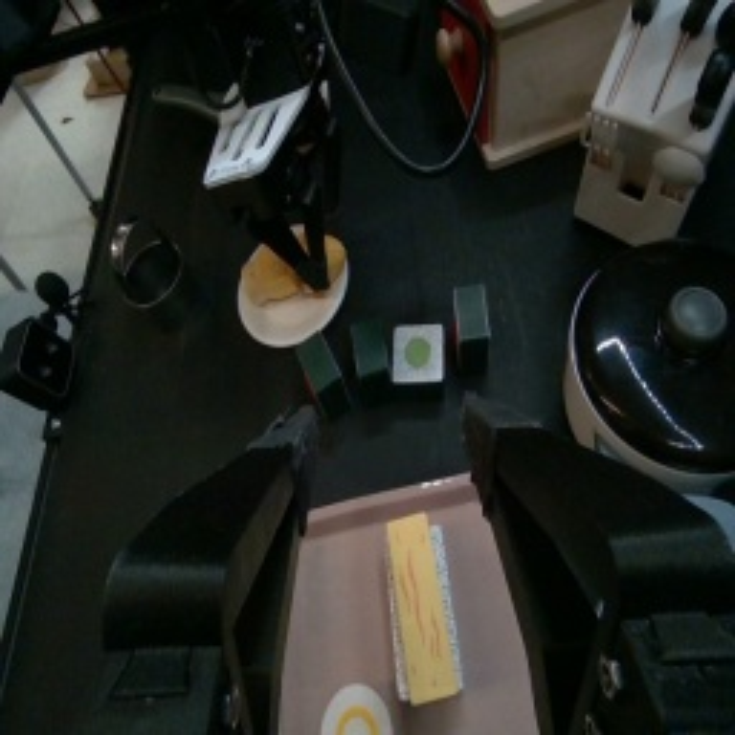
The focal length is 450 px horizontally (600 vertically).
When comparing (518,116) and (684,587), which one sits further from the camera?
(518,116)

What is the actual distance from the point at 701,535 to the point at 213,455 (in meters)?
0.328

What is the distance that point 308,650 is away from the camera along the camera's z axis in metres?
0.281

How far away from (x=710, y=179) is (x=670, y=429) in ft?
0.784

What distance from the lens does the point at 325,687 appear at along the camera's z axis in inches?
10.69

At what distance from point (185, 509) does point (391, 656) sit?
22.2 cm

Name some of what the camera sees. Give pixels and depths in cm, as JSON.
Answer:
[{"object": "dark pot", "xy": [676, 331], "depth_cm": 23.5}, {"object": "yellow slab", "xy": [426, 610], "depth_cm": 24.6}, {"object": "brown tray", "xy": [331, 618], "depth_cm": 28.6}]

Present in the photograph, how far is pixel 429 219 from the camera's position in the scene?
0.406 metres

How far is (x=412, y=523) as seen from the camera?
268mm

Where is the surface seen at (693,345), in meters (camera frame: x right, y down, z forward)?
(0.168, -0.007, 0.231)

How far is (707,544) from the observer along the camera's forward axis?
72 millimetres

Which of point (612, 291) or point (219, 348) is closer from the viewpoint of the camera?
point (612, 291)

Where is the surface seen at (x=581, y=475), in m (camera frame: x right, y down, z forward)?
(0.043, 0.017, 0.091)

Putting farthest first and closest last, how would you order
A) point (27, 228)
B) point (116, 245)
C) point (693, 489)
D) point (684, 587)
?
1. point (27, 228)
2. point (116, 245)
3. point (693, 489)
4. point (684, 587)

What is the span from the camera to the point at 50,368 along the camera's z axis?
0.382 metres

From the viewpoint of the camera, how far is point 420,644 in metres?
0.239

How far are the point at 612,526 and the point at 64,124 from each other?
2331mm

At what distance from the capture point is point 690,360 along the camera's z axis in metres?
0.235
